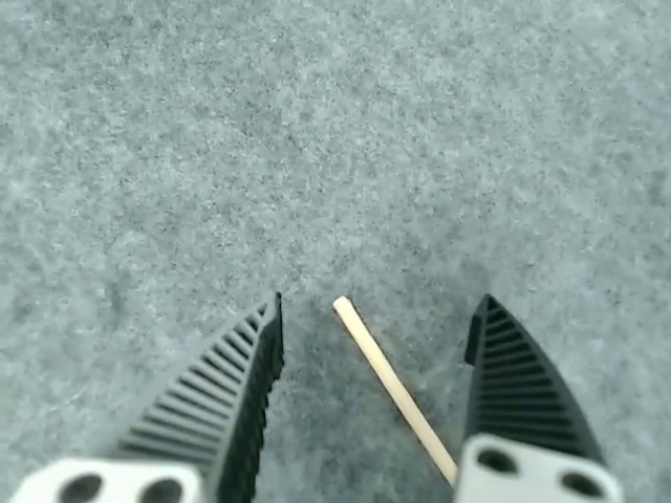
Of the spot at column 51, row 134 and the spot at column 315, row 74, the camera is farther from the spot at column 315, row 74.
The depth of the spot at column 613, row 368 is 184 mm.
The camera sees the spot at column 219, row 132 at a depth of 169 mm.
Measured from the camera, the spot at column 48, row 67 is 161 mm away.
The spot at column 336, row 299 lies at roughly 166 mm from the camera.
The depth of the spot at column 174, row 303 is 154 mm.
